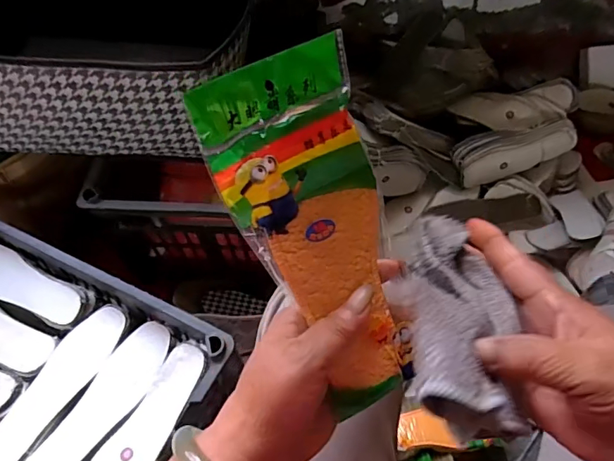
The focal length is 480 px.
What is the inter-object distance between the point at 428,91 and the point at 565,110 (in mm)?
281

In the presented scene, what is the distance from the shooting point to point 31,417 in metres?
0.601

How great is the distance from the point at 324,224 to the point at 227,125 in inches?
2.97

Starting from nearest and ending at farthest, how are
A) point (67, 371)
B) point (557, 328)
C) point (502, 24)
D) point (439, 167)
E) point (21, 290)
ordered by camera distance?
point (557, 328) < point (67, 371) < point (21, 290) < point (439, 167) < point (502, 24)

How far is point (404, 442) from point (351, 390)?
45.8 centimetres

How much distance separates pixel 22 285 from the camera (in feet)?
2.303

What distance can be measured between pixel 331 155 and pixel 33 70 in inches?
20.56

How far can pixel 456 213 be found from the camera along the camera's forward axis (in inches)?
36.38

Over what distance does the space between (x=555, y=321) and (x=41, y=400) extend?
2.002 ft

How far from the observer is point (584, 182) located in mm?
989

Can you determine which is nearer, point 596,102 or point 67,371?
point 67,371

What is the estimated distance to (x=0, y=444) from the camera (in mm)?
588

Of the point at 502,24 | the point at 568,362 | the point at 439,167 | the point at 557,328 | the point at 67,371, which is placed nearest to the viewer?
the point at 568,362

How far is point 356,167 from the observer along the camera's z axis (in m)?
0.277

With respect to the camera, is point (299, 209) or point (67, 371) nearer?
point (299, 209)

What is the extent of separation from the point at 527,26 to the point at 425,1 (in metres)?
0.288

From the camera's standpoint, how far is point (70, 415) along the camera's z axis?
0.602 metres

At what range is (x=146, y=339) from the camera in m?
0.637

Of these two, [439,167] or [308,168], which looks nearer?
[308,168]

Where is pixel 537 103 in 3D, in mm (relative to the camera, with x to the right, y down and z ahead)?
(476, -261, 983)

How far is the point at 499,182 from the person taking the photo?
37.76 inches

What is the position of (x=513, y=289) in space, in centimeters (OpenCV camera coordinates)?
(12.1, 3.4, 27.9)

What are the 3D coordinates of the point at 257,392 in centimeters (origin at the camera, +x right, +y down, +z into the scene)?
(-2.7, 8.8, 26.2)
